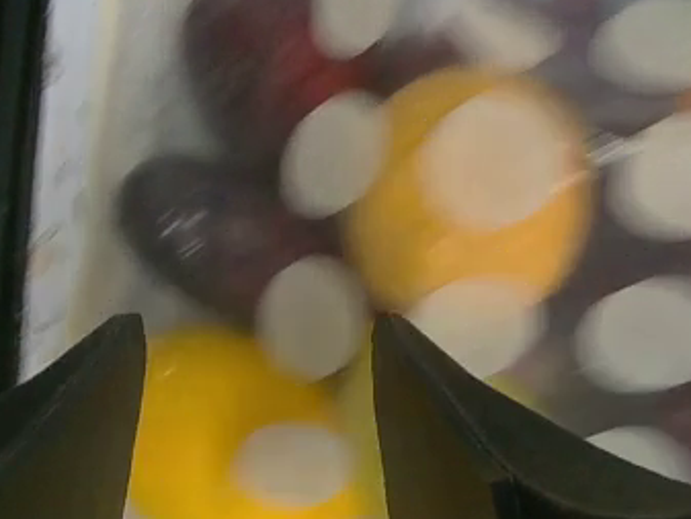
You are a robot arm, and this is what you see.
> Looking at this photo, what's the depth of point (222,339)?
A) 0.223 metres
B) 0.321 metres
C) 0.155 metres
A)
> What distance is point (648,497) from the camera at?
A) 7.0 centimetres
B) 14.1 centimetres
A)
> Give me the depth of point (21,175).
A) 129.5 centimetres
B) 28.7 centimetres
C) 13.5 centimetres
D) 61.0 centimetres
B)
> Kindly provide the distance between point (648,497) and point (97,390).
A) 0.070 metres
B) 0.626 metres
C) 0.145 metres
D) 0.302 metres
A)
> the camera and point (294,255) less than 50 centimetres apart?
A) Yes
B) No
A)
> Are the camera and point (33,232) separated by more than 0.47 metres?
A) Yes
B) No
B)
